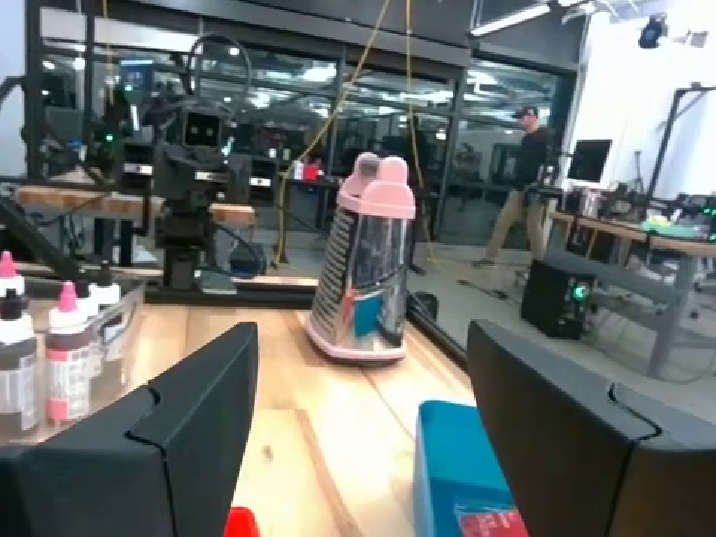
Which of point (612, 230) and point (442, 436) is at the front, depth-wise? Answer in a sentence.
Point (442, 436) is closest.
Tell me how far into the scene point (300, 205) sits, measured from the camera. Tell me briefly.
Depth: 4.73 meters.
What depth would a depth sensor at the camera report for point (643, 372)? Tell me briefly.
3.11 meters.
